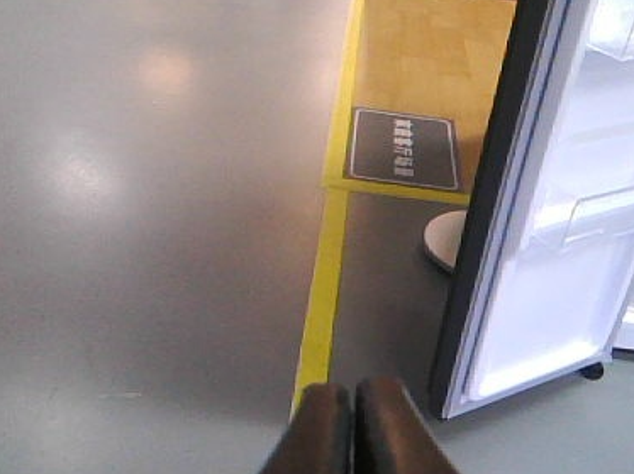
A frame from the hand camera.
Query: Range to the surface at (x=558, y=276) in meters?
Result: 1.3 m
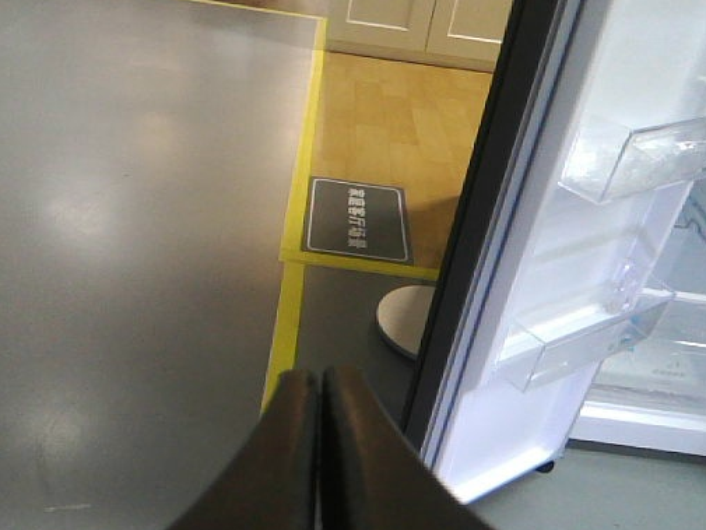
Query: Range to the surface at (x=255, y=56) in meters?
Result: 3.1 m
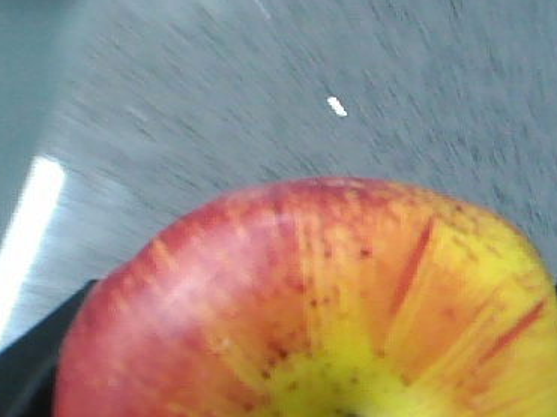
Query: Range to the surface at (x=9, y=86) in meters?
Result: 1.3 m
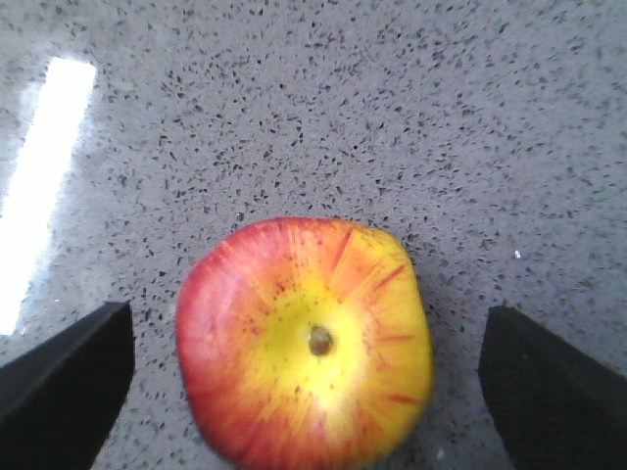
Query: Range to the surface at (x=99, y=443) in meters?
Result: 0.1 m
